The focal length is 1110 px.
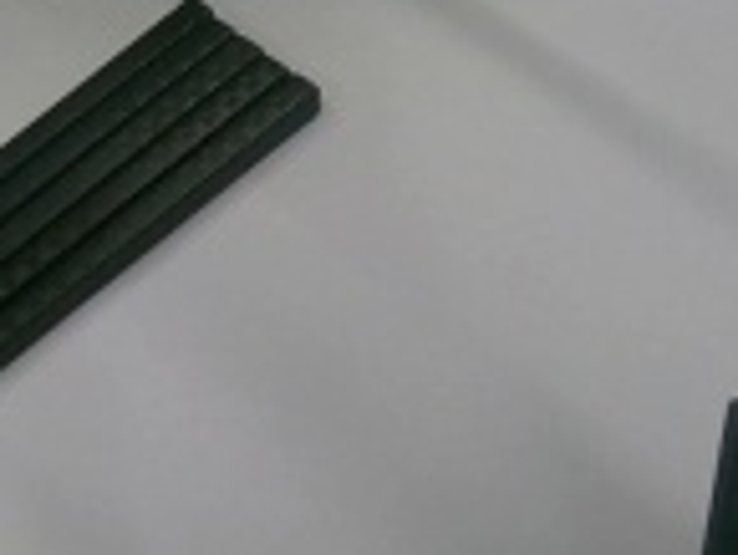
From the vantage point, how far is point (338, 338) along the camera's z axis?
164mm

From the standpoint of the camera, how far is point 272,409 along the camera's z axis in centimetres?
15.7

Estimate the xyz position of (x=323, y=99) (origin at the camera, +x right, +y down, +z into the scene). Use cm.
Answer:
(-0.8, -3.0, 19.0)

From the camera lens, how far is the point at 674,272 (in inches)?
6.82

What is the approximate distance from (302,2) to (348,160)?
3.7 centimetres

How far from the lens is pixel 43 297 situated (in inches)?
6.36

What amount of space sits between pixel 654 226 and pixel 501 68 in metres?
0.04

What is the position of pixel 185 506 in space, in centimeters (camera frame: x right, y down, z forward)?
(-2.5, 3.1, 14.8)

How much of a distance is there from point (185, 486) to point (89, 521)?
0.56 inches

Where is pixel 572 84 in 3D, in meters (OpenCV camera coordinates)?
(0.033, -0.032, 0.194)

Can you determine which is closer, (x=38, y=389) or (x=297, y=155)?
(x=38, y=389)

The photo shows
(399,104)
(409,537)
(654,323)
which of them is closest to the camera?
(409,537)

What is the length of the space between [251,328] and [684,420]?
62mm

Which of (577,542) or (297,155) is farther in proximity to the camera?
(297,155)

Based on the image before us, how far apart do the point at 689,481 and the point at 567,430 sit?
17 mm

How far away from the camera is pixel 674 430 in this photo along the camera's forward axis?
159 mm

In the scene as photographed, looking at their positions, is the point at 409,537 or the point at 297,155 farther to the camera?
the point at 297,155

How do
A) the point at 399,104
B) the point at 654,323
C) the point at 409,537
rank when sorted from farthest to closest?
the point at 399,104 → the point at 654,323 → the point at 409,537

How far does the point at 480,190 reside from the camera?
18.0cm

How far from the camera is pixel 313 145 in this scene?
0.606 ft

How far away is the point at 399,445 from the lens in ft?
0.51

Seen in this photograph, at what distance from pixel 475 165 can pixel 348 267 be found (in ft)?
0.09

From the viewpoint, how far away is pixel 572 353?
165mm
